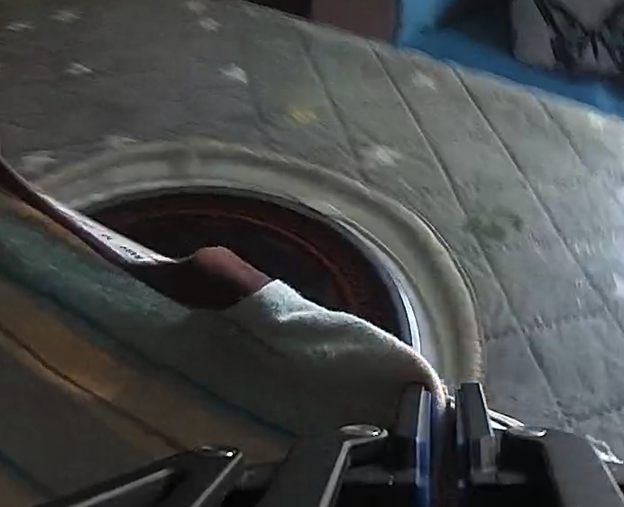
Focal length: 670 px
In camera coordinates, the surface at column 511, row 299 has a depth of 32.7cm.
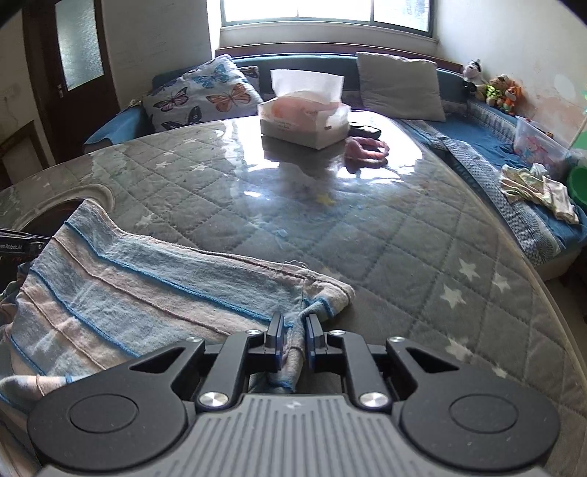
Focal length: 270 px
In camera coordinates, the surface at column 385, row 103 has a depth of 149.9cm.
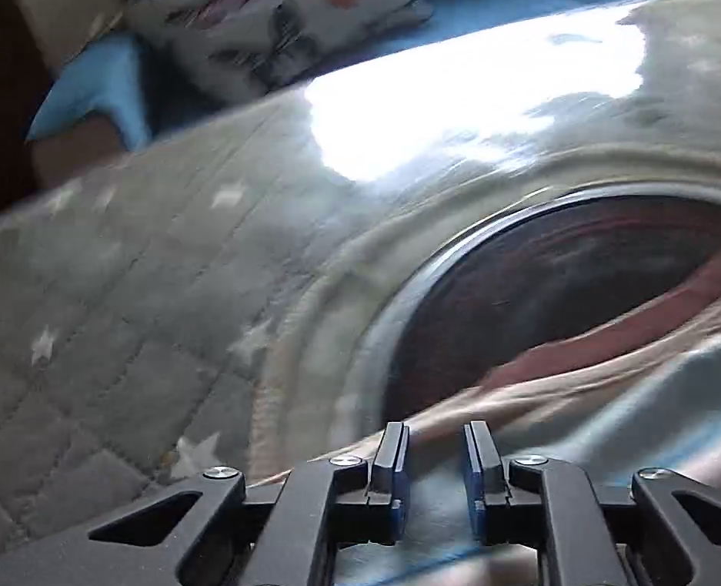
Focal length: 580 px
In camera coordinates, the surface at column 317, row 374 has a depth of 21.7cm.
